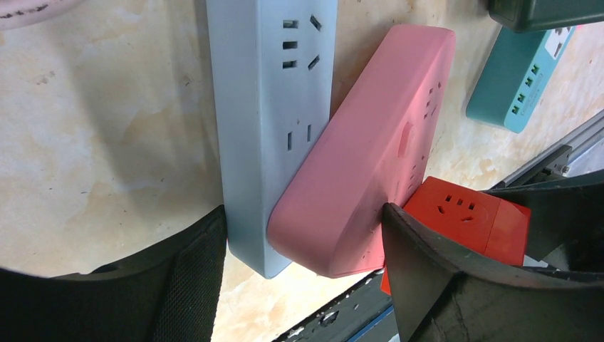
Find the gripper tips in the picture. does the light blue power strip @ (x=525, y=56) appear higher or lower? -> Higher.
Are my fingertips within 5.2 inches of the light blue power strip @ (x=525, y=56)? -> No.
